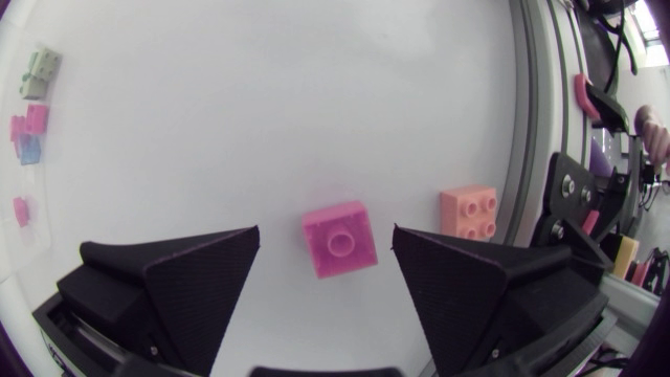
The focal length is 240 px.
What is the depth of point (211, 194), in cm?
12.8
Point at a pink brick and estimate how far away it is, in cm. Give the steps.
Position in the image: (336, 225)
Endpoints: (308, 247), (371, 231)
Size in pixels = √((371 - 308)² + (247 - 231)²) = 65 px
Real size ≈ 3.2 cm
Distance from the camera = focal length · real size / size in pixels = 240 · 3.2 / 65 = 11.8 cm
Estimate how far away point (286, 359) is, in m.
0.141
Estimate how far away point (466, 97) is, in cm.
13.0
